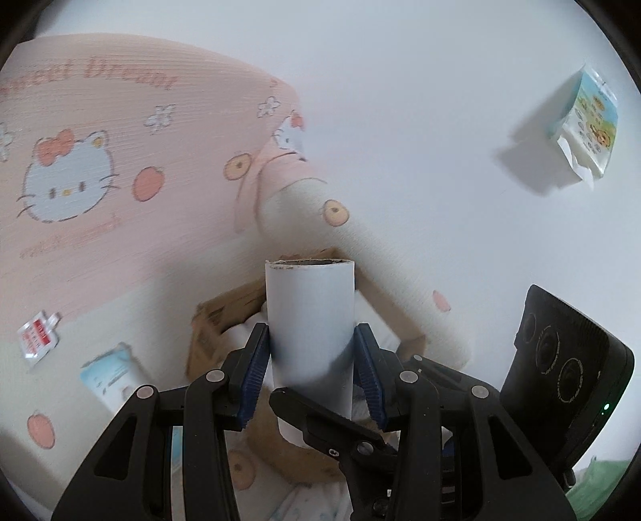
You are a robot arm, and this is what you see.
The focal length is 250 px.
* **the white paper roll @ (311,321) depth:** 100 millimetres
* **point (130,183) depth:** 331 millimetres
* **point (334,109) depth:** 530 millimetres
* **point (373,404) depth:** 78 millimetres
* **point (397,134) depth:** 482 millimetres
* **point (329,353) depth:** 104 millimetres
